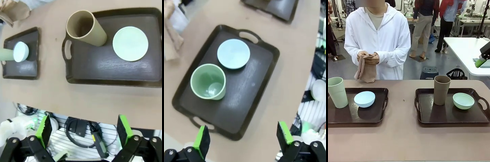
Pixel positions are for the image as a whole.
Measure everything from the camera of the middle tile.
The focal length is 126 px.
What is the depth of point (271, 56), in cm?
48.7
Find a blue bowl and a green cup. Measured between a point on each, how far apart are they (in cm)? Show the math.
Blue bowl: at (233, 53), depth ≈ 43.3 cm
Green cup: at (208, 82), depth ≈ 42.4 cm
Difference in the image plane ≈ 13.1 cm
Depth difference = 43.3 − 42.4 = 0.9 cm
Straight-line distance = √(difference in the image plane² + depth difference²) = √(13.1² + 0.9²) = 13.1 cm
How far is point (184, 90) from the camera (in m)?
0.458
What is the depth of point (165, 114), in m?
0.444
